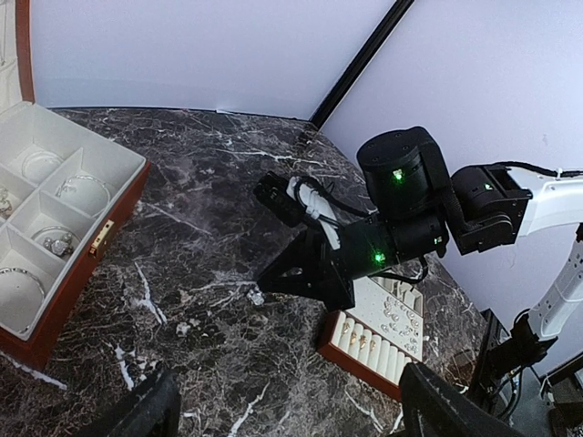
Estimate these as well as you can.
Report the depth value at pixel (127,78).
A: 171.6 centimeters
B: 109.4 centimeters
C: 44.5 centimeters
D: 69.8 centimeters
C
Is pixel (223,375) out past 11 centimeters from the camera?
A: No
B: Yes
B
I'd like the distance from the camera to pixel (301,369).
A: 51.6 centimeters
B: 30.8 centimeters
B
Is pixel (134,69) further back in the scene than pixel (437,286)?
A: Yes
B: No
B
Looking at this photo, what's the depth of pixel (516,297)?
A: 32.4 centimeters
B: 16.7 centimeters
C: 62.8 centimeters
C
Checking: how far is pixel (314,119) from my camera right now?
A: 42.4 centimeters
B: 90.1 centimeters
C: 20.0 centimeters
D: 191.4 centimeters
B
